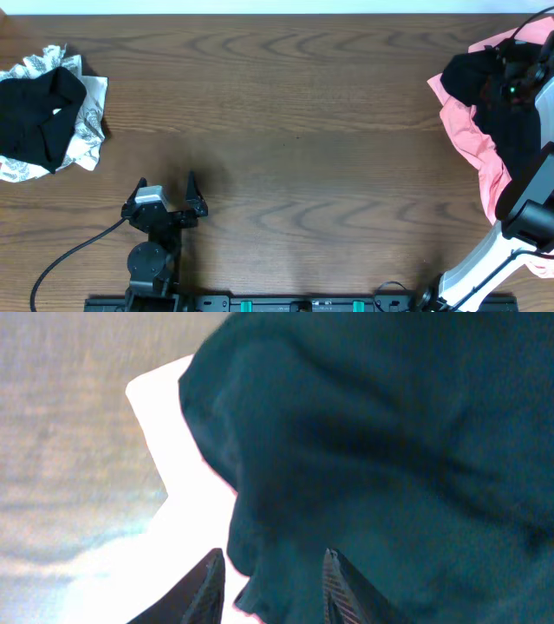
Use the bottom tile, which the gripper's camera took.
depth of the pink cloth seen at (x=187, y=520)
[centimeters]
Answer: 18.9
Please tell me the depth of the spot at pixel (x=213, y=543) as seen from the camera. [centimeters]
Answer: 18.8
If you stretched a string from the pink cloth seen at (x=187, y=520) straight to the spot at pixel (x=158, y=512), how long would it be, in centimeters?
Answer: 2.0
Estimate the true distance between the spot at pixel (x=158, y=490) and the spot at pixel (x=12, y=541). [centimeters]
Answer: 10.6
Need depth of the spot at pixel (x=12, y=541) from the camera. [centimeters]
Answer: 19.0
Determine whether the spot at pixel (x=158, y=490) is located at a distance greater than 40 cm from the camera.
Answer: No.
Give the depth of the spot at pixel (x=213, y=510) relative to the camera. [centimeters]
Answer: 18.9
